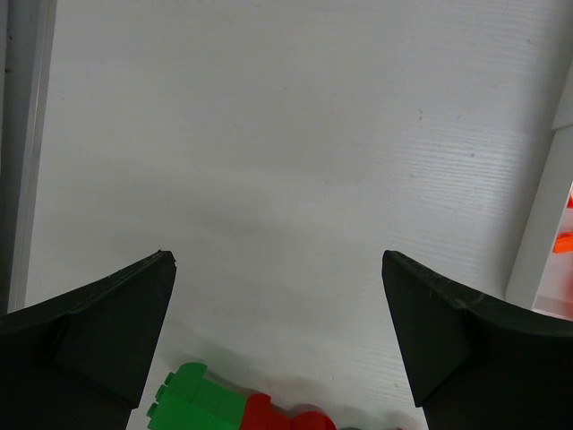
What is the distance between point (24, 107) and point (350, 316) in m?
0.381

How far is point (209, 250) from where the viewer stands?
283mm

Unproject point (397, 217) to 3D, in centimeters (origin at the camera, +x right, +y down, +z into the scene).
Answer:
(7.9, -0.2, 25.7)

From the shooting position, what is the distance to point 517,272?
24.1 cm

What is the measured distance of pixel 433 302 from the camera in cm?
9.6

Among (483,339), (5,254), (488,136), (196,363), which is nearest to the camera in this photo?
(483,339)

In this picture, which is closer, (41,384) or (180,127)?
(41,384)

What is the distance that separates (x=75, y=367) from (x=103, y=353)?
13 millimetres

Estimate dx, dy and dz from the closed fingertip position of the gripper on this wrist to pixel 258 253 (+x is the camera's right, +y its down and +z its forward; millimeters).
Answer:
(-18, 10, 127)

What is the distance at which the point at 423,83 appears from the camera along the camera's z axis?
24.8 cm

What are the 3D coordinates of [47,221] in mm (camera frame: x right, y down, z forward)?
(-212, 2, 305)

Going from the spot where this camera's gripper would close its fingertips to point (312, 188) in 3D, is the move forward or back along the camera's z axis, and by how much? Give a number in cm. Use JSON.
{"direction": "forward", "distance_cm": 11.6}

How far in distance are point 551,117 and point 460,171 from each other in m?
0.067

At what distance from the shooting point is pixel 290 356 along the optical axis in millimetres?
278

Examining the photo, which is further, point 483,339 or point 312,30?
point 312,30

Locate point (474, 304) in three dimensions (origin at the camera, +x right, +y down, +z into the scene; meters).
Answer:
(0.045, 0.021, 0.085)

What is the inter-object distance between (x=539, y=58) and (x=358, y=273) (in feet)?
0.631

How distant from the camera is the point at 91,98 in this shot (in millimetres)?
290

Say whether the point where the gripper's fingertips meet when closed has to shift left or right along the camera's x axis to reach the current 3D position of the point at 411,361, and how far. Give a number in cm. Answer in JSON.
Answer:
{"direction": "right", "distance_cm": 4.6}

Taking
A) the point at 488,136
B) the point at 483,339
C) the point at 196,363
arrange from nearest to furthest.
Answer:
the point at 483,339 → the point at 488,136 → the point at 196,363

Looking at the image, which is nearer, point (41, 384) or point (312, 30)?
point (41, 384)

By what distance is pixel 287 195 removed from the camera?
0.883ft

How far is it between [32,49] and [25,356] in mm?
385

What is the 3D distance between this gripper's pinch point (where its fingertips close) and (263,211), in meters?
0.127

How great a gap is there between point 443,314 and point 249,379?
234 millimetres

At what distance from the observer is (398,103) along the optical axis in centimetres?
25.1

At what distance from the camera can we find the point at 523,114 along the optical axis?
239mm
